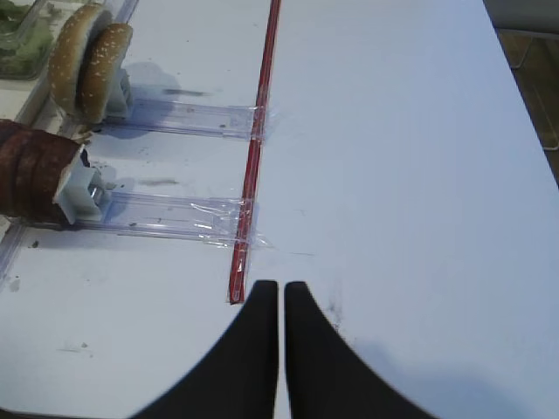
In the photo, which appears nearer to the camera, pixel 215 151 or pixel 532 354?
pixel 532 354

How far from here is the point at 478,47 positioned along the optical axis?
1.621ft

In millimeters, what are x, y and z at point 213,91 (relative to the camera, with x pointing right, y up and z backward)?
(-67, 104, -422)

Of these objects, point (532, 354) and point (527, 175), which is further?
point (527, 175)

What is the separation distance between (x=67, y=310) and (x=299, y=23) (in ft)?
1.271

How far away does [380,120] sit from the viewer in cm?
41.3

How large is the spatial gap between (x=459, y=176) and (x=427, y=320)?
0.142 meters

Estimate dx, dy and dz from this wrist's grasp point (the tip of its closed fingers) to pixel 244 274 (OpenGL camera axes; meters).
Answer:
(-0.027, -0.024, -0.190)

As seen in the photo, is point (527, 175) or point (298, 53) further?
point (298, 53)

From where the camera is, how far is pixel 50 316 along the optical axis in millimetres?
284

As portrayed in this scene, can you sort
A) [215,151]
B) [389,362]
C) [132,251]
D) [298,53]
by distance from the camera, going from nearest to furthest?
[389,362]
[132,251]
[215,151]
[298,53]

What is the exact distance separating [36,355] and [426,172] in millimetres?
325

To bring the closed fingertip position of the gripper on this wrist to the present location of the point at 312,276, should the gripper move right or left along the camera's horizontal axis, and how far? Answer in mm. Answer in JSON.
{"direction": "right", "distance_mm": 23}

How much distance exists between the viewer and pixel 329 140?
39.4cm

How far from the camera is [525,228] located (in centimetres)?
34.9

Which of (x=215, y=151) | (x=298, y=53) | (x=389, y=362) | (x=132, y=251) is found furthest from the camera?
(x=298, y=53)

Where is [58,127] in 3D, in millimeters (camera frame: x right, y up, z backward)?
(-198, 61, -381)

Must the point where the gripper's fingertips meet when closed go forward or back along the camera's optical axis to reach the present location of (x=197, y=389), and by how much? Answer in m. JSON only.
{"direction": "back", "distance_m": 0.050}

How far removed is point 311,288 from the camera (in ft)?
1.006

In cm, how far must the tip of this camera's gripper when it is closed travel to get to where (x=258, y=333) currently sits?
3.1

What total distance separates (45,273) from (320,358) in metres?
0.281

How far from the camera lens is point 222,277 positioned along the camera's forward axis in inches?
12.09

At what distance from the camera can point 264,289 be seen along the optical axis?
11.1cm

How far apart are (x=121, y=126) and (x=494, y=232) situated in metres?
0.331

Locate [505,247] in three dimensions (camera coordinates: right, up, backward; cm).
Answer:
(17.5, -4.0, -33.8)

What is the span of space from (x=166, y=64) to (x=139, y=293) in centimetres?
25.1

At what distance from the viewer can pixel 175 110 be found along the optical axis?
0.403 metres
